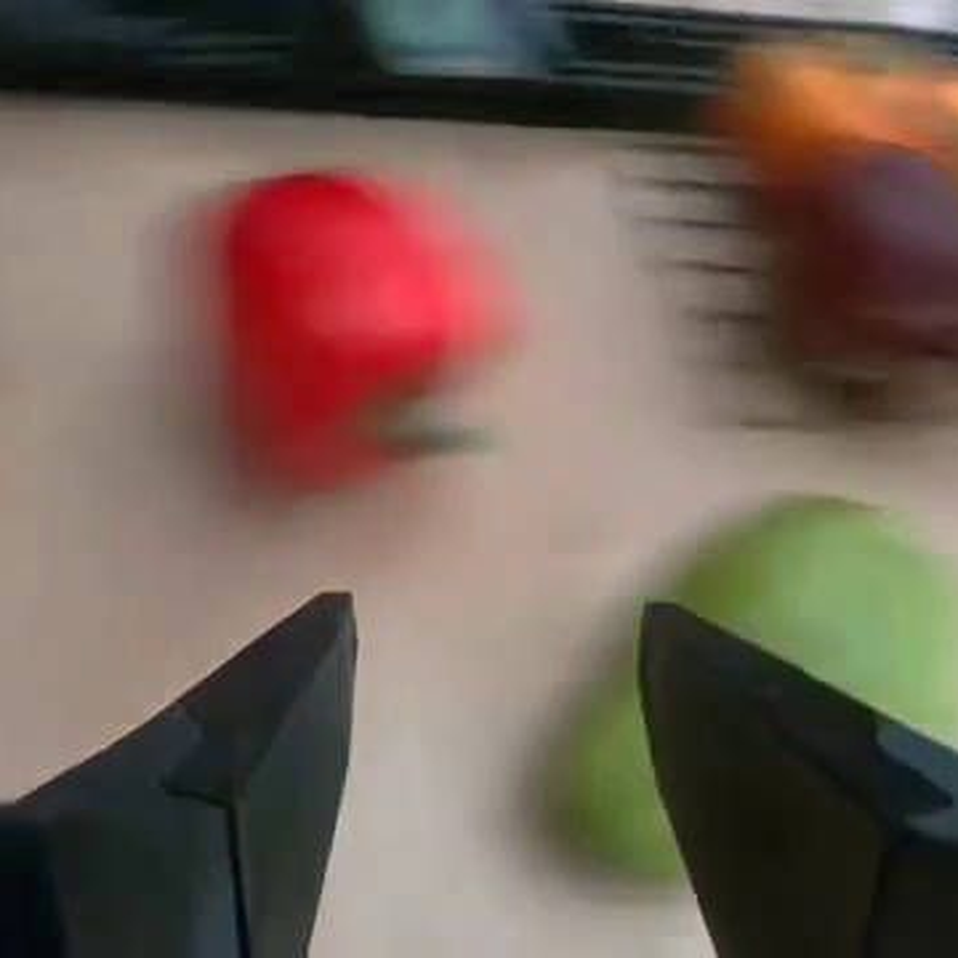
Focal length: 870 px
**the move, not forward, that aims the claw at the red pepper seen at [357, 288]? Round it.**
left by 3 centimeters / up by 3 centimeters

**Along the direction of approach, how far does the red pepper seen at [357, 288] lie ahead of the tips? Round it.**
11 centimeters

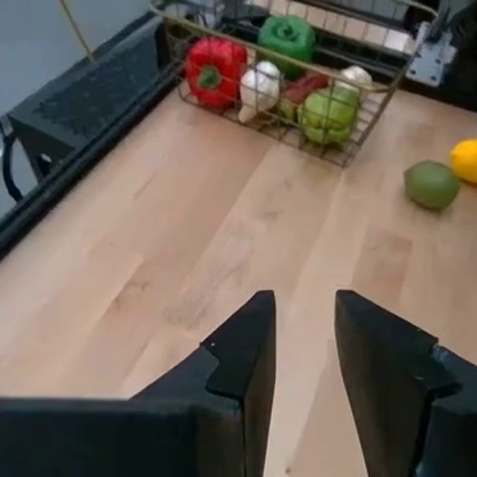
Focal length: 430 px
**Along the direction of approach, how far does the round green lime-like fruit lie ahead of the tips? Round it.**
36 centimeters

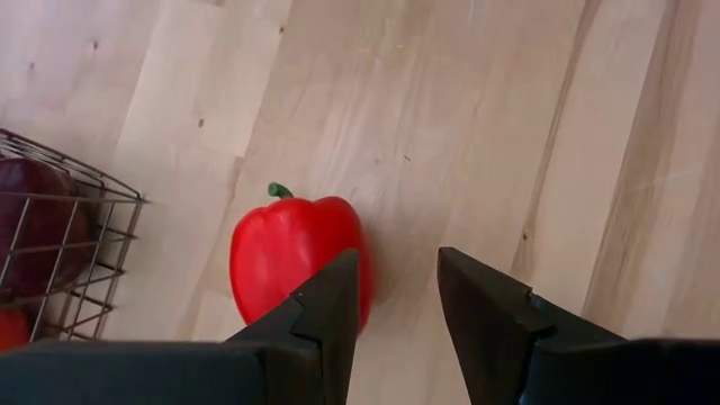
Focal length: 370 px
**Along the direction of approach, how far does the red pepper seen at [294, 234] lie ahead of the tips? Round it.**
6 centimeters

